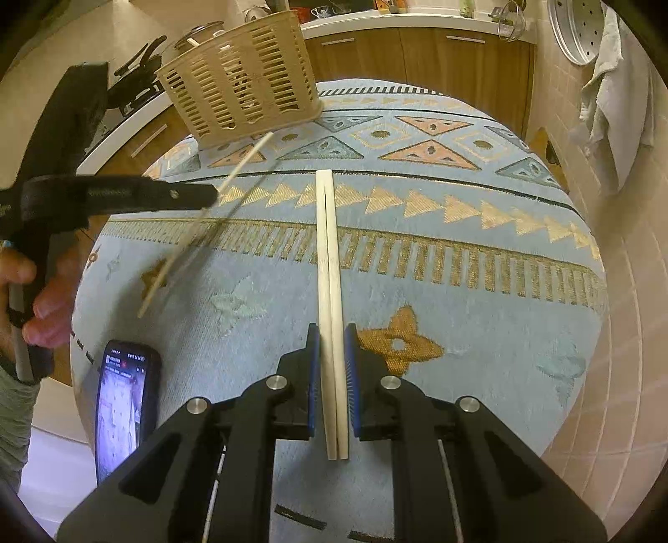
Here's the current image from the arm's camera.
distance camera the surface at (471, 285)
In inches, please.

The surface at (471, 285) sits about 5 in away.

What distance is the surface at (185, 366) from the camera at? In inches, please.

5 in.

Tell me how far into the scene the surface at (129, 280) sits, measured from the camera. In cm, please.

20 cm or so.

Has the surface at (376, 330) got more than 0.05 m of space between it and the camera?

yes

